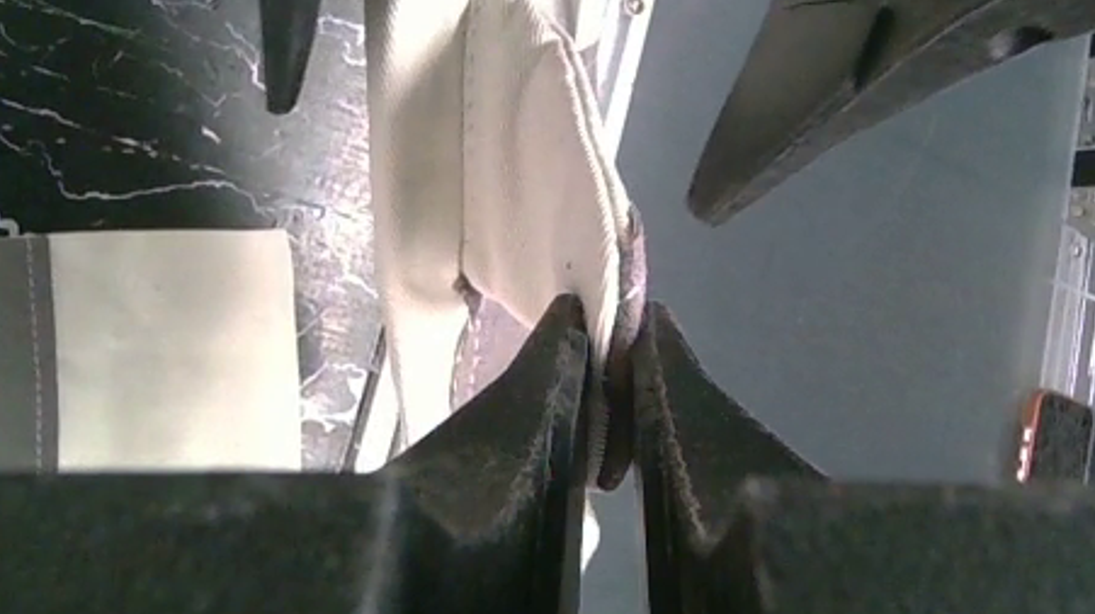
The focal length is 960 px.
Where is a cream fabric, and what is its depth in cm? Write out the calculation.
Position in the image: (178, 357)
Opposite edges: (57, 355), (295, 349)
Apparent size = √((295 - 57)² + (355 - 349)²) = 238 px
True size ≈ 8.5 cm
Depth = focal length · true size / apparent size = 960 · 8.5 / 238 = 34.3 cm
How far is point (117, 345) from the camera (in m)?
0.342
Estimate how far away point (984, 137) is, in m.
0.676
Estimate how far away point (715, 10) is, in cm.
52.8
